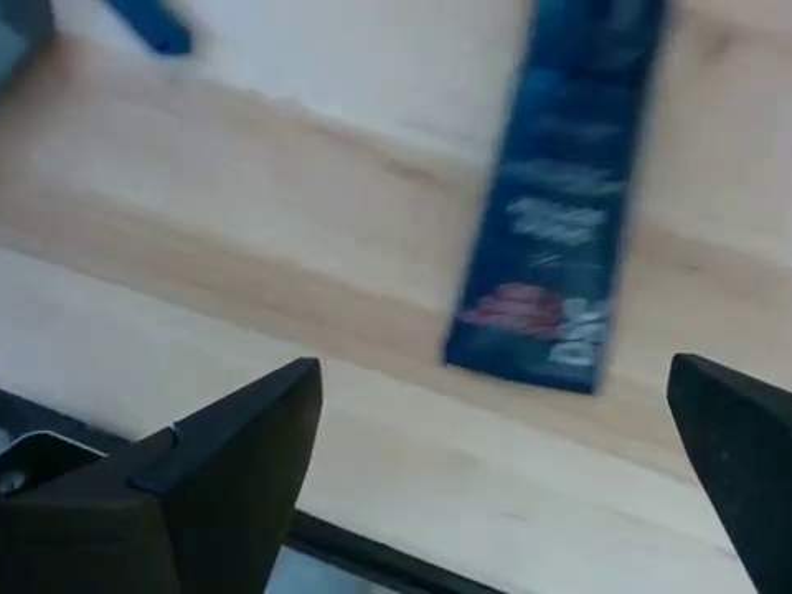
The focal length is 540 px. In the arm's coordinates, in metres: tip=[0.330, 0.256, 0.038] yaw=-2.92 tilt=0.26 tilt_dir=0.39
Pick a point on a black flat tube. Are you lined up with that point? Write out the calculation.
Black flat tube: pixel (568, 197)
Where the gripper would land: (531, 320)
Error right in the picture ~ 0.008 m
Error up in the picture ~ 0.034 m
Picture right, in the arm's axes = (cos(yaw), sin(yaw)) = (cos(-2.92), sin(-2.92)) = (-0.976, -0.220)
Picture up, in the arm's axes = (-sin(yaw), cos(yaw)) = (0.220, -0.976)
Move = error right * picture right + error up * picture up = 0.008 * (-0.976, -0.220) + 0.034 * (0.220, -0.976) = (0.000, -0.035) m
Target = tip + move = (0.330, 0.256) + (0.000, -0.035) = (0.330, 0.221) m
Length of the move = sqrt(0.000**2 + (-0.035)**2) = 0.035 m
Lined up (within 0.02 m)? 0.035 >= 0.02, so no
